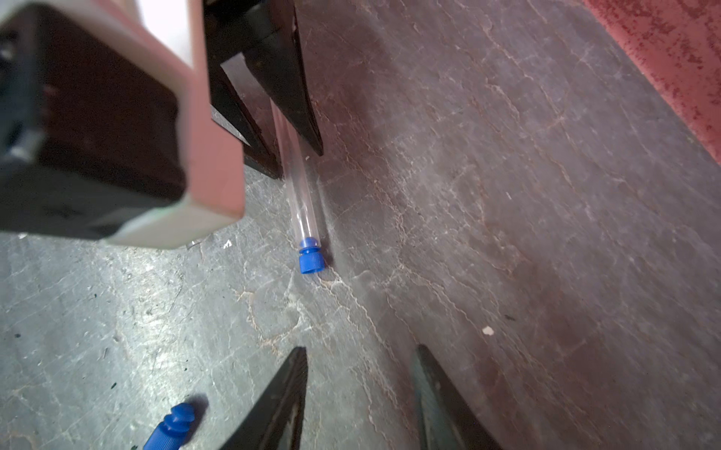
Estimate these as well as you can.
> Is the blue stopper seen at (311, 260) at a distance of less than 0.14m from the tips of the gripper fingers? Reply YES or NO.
YES
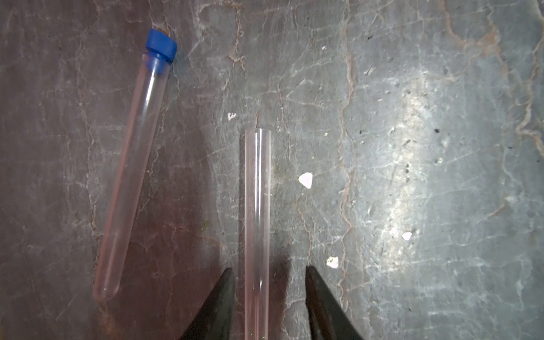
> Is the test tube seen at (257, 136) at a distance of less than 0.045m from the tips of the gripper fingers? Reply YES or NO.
NO
